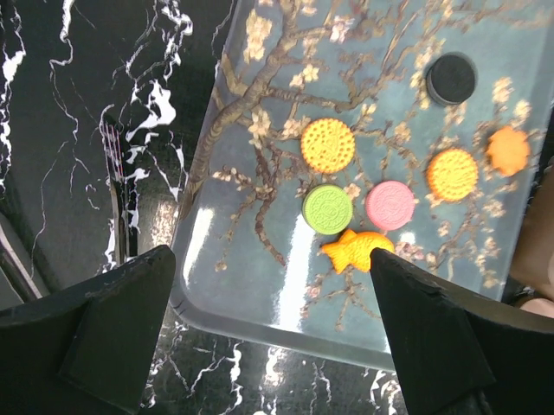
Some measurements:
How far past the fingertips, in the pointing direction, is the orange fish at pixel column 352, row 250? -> 8.4cm
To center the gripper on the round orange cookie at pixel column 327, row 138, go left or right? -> right
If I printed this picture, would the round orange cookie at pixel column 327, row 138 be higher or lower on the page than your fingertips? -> higher
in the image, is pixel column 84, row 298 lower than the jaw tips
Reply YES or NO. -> YES
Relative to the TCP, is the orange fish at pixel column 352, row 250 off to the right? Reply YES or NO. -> YES
